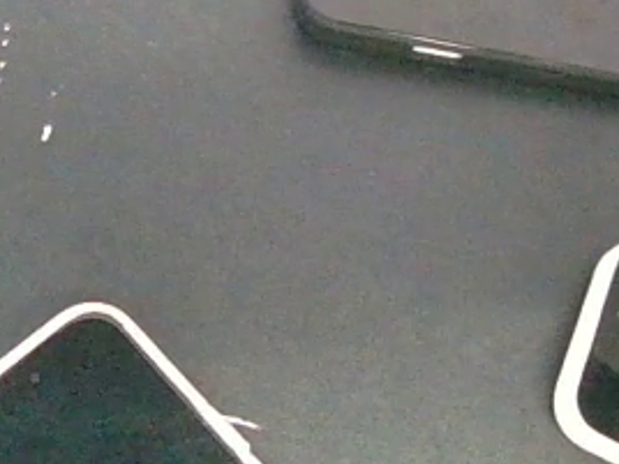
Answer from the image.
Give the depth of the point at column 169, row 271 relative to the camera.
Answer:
0.289 metres.
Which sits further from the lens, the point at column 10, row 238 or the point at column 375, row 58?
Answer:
The point at column 375, row 58.
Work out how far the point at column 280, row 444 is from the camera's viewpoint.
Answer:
0.278 metres.
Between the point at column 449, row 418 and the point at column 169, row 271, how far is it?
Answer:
0.100 metres.
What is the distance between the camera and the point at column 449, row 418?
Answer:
0.291 metres.
